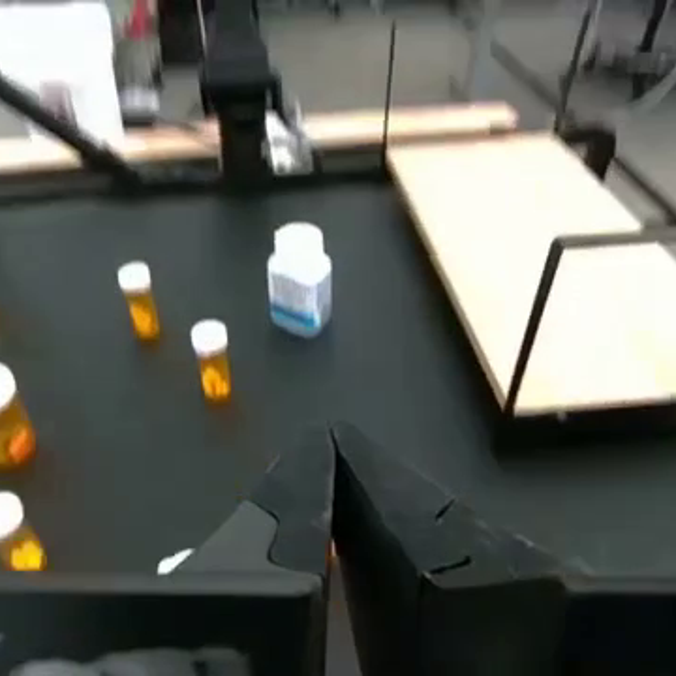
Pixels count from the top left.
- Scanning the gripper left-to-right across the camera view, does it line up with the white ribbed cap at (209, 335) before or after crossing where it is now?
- Before
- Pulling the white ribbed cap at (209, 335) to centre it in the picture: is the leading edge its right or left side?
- Right
